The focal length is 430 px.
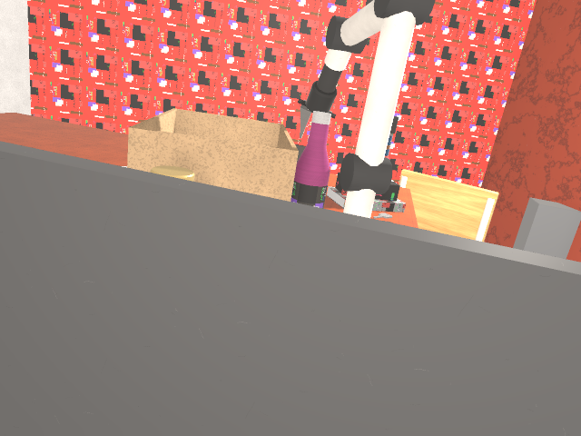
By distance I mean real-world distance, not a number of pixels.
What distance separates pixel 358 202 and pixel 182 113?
506 millimetres

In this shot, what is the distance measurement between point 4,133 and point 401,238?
55.85 inches

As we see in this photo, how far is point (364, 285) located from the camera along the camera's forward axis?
21.3 centimetres

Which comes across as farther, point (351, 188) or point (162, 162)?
point (351, 188)

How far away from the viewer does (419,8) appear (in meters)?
0.628

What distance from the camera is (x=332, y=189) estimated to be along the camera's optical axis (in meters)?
1.111

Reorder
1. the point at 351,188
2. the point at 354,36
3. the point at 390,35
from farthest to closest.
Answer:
the point at 354,36 > the point at 351,188 > the point at 390,35

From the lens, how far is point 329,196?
1121mm

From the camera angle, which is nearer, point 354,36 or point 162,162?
point 162,162

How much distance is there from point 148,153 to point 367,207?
36.6 centimetres

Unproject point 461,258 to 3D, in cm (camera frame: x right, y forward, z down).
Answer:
(7.9, 19.9, 1.9)

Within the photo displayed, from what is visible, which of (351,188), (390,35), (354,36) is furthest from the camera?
(354,36)

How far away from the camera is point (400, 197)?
49.19 inches

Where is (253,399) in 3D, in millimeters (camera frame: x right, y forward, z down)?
(-21, 246, 104)

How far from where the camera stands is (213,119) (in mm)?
1009

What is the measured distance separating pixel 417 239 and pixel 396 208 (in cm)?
90.5

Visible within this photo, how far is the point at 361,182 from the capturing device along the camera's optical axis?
0.706m

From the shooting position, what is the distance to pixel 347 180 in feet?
2.368

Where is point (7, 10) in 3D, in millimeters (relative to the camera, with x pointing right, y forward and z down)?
(-1144, 1723, -840)

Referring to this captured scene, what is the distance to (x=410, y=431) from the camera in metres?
0.229

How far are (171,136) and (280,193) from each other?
0.190 metres

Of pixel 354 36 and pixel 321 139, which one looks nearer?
pixel 321 139

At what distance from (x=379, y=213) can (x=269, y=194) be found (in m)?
0.418
